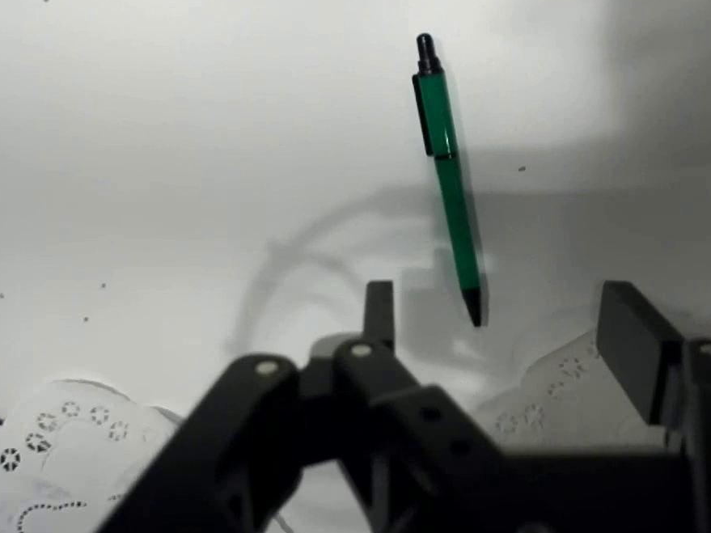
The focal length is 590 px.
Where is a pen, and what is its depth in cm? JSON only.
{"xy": [452, 200], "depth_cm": 27.3}
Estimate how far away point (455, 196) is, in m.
0.272
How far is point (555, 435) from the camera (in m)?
0.307
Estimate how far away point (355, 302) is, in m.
0.304
